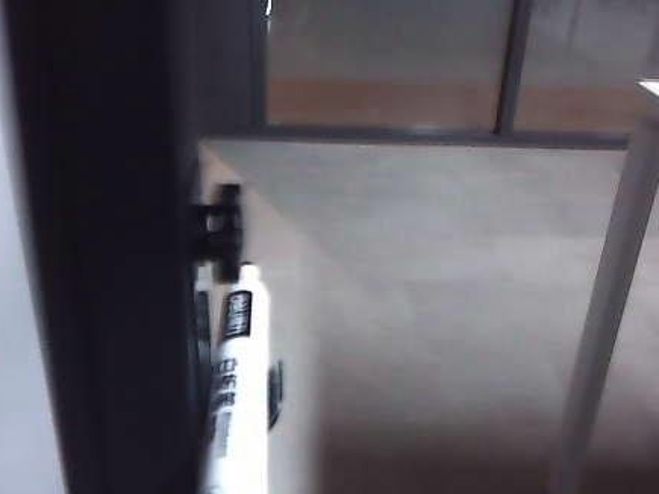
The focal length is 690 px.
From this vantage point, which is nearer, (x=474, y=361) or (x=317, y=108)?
(x=474, y=361)

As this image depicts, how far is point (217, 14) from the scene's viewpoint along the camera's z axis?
109.33 inches

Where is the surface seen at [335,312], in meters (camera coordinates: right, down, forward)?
(0.016, 0.176, 1.831)

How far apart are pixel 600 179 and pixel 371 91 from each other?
1.006 meters

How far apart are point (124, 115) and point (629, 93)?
320.7cm

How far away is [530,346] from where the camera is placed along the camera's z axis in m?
1.720

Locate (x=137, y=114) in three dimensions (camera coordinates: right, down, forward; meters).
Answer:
(-0.038, -0.026, 0.136)

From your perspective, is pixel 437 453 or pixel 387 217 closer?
pixel 437 453

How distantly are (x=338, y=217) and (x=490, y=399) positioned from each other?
99.3 cm

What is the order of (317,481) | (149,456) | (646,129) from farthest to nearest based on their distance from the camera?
1. (317,481)
2. (646,129)
3. (149,456)

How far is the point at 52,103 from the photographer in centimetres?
14.1

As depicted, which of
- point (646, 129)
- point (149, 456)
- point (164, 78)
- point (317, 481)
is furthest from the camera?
point (317, 481)

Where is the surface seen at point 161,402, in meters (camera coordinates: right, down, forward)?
(-0.041, 0.038, 0.167)

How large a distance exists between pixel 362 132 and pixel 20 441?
291.3 cm

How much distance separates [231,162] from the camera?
2.796 meters

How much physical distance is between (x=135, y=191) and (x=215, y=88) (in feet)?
9.467

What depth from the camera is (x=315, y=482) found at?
4.267 ft

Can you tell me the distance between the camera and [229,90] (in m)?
2.925

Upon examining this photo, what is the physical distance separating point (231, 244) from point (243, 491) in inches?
2.15

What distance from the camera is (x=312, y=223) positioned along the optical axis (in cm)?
231.8

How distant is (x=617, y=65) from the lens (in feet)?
9.632

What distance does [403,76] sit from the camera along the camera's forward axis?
9.630 feet

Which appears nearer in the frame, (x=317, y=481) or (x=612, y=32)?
(x=317, y=481)
